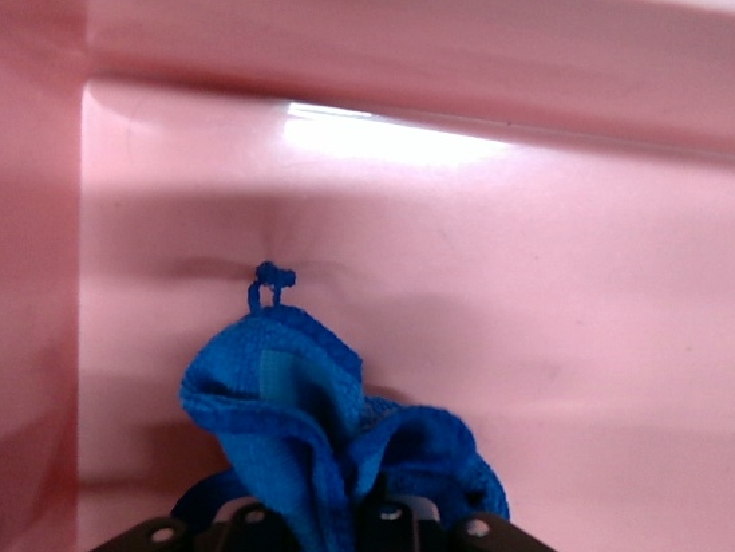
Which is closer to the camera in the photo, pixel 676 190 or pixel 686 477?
pixel 676 190

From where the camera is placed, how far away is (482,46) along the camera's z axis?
98mm

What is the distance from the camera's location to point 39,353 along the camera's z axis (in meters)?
0.163

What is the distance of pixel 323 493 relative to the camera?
10.8cm

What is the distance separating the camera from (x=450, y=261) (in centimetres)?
17.8

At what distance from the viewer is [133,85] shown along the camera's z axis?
0.161 m

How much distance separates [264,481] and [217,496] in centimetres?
6.4

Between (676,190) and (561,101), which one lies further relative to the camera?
(676,190)

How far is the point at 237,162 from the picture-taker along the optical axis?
168 mm

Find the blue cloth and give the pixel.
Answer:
(327, 430)

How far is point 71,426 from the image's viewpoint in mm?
182

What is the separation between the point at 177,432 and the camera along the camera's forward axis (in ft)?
0.613

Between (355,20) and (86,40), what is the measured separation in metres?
0.084

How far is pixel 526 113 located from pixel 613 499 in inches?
6.10

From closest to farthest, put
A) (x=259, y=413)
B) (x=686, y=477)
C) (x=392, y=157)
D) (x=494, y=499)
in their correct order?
1. (x=259, y=413)
2. (x=494, y=499)
3. (x=392, y=157)
4. (x=686, y=477)

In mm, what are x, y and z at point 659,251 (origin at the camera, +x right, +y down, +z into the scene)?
(104, -9, 183)

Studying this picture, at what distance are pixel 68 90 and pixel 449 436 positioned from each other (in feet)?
0.497

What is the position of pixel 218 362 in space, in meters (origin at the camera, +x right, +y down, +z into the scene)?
(-0.037, 0.021, 0.128)
